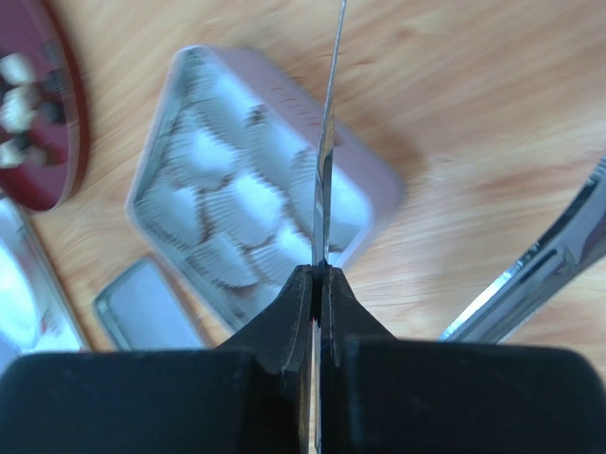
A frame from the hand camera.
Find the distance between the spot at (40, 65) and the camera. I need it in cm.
Approx. 47.4cm.
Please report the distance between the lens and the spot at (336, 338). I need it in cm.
Approx. 7.8cm.
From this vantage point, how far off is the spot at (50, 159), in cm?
Approx. 51.5cm.
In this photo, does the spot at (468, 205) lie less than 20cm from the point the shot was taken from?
No.
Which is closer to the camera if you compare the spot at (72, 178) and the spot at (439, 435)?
The spot at (439, 435).
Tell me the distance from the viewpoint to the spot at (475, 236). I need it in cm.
Approx. 27.0cm.
